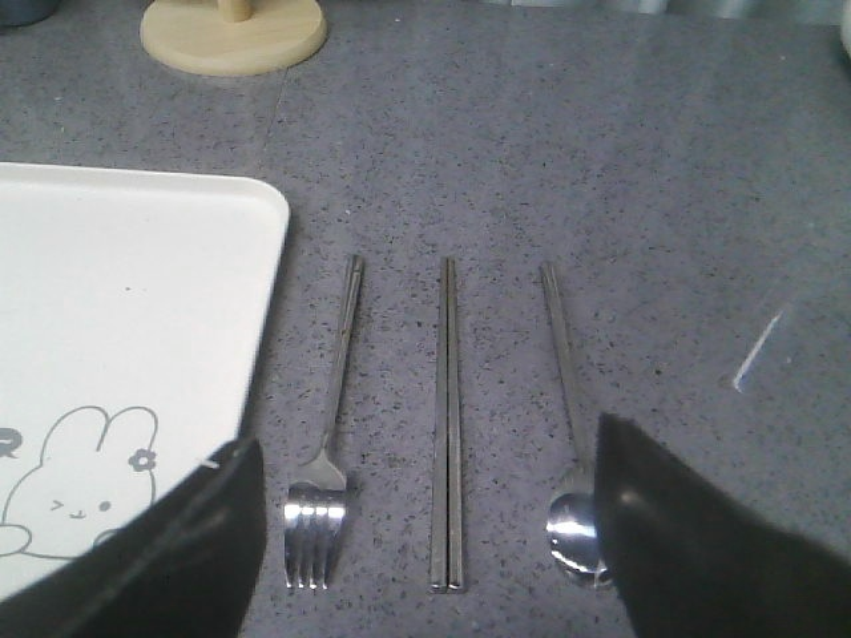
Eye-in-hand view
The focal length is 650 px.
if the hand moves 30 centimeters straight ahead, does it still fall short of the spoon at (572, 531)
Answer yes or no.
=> no
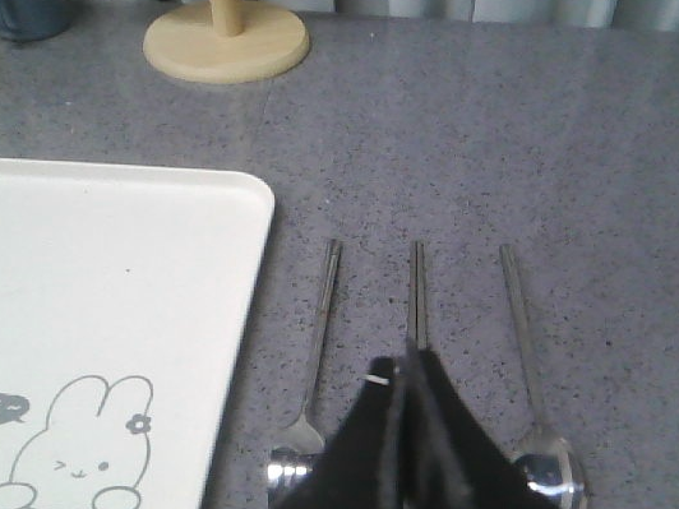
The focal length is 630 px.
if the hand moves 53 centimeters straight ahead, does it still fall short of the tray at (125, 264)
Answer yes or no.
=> no
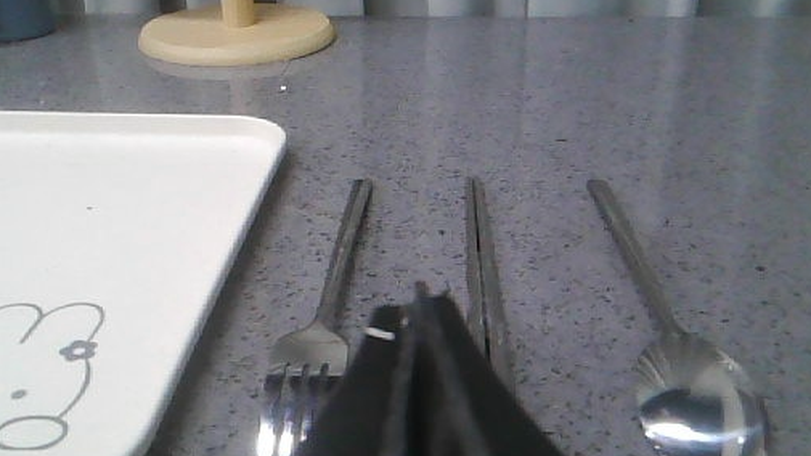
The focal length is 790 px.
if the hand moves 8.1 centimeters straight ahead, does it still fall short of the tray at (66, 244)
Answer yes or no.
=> yes
